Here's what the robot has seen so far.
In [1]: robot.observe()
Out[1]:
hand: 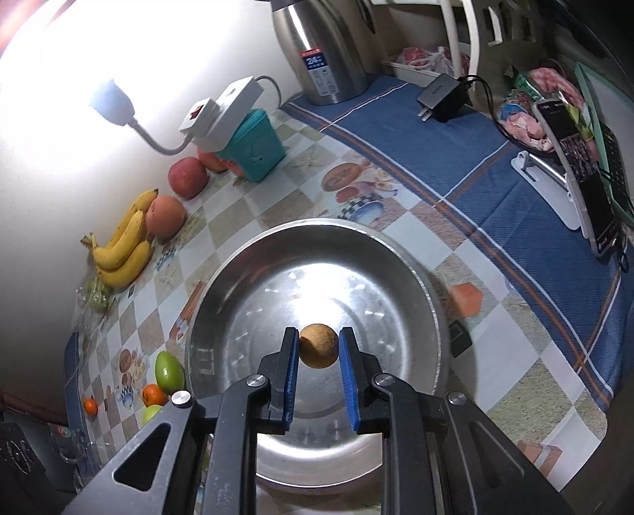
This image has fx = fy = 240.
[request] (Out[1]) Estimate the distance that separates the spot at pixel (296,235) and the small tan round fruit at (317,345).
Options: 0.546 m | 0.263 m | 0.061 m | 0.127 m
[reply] 0.127 m
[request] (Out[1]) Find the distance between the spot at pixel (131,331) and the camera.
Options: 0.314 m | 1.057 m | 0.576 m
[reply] 0.314 m
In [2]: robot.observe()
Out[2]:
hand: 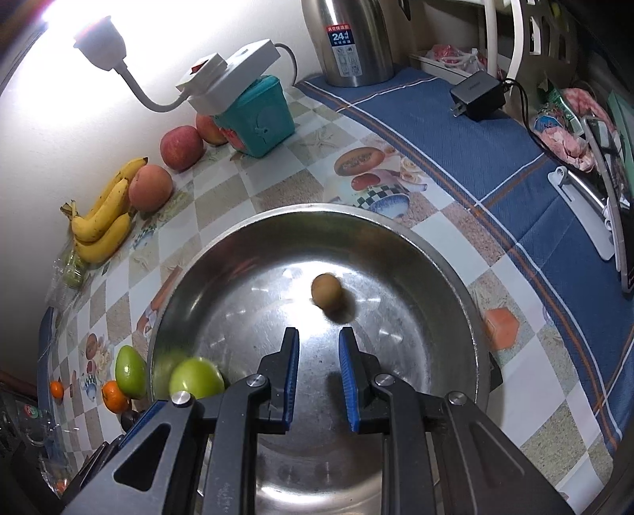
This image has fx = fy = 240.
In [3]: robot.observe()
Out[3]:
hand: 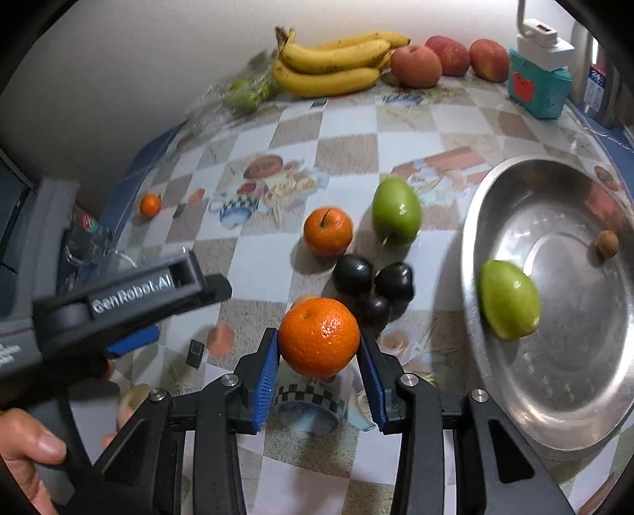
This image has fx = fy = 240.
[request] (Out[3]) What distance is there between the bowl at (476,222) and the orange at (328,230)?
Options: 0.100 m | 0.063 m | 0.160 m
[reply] 0.100 m
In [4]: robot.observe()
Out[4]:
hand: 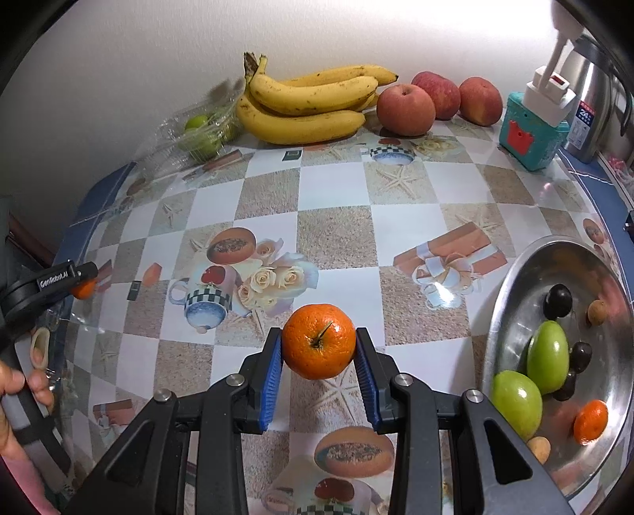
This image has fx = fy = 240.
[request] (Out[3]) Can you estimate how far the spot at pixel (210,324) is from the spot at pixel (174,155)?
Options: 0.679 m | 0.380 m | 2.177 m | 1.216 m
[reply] 0.380 m
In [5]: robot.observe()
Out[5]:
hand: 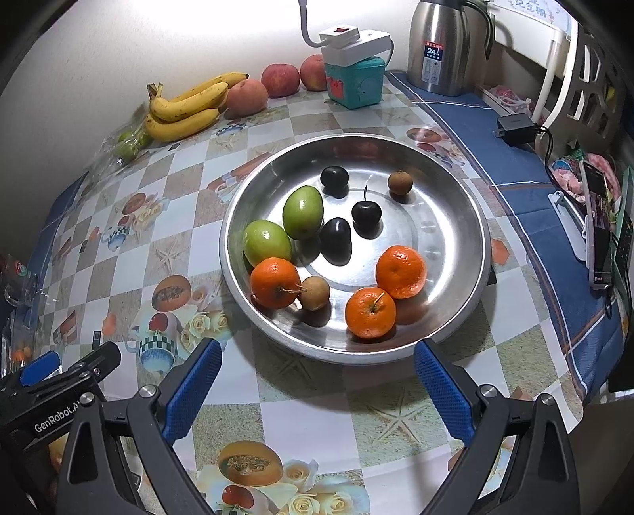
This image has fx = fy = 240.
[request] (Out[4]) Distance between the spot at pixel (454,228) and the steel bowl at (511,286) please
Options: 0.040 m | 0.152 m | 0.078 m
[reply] 0.078 m
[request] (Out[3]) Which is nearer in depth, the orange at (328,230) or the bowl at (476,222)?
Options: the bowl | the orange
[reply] the bowl
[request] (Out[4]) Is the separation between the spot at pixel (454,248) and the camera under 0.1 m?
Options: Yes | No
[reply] No
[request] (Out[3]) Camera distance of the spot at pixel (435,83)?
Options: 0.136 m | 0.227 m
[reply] 0.227 m
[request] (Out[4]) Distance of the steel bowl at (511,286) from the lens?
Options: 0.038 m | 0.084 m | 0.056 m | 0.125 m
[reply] 0.125 m
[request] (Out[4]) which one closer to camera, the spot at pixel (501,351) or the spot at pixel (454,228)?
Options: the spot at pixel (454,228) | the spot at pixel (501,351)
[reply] the spot at pixel (501,351)
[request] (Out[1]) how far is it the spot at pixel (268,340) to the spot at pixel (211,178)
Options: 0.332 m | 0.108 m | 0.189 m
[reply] 0.332 m
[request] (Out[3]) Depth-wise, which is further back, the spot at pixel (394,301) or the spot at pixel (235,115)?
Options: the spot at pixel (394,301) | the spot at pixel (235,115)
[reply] the spot at pixel (235,115)
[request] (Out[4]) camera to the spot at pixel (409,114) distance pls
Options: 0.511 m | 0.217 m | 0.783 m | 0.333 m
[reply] 0.217 m
